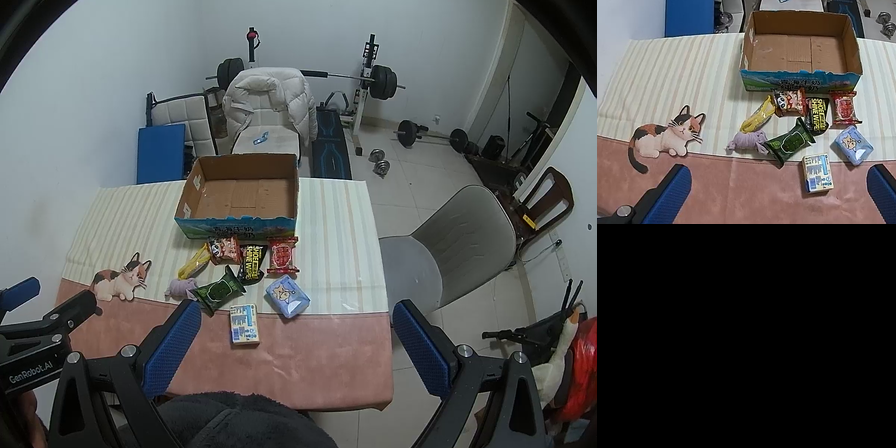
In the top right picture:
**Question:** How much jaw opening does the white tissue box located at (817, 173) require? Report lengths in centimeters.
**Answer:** 6.6

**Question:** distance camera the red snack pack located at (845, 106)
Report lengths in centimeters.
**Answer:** 58.1

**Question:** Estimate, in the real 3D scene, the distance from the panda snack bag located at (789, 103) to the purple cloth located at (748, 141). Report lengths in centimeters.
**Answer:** 15.0

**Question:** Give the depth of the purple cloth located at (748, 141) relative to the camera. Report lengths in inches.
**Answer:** 20.9

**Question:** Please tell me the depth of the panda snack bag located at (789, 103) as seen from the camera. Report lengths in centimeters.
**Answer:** 57.9

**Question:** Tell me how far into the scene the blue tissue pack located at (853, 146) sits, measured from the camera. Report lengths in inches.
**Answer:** 20.6

